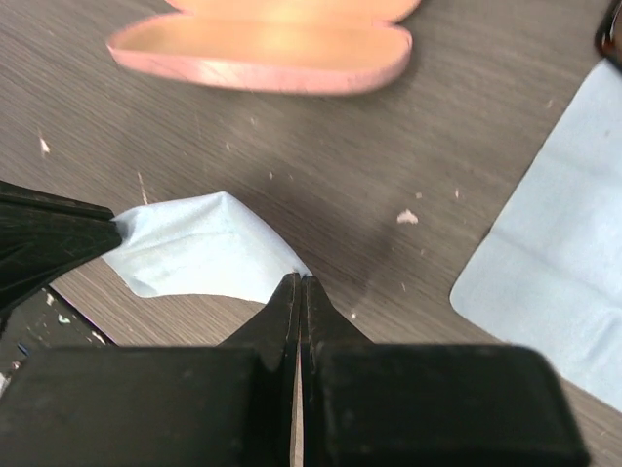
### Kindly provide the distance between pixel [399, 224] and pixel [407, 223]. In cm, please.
0.4 centimeters.

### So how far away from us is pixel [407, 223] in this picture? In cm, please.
20.4 centimeters.

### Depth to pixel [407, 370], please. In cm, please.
3.3 centimeters.

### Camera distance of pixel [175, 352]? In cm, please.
3.4 centimeters.

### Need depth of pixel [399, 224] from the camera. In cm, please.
20.5 centimeters.

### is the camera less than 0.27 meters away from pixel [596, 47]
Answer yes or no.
Yes.

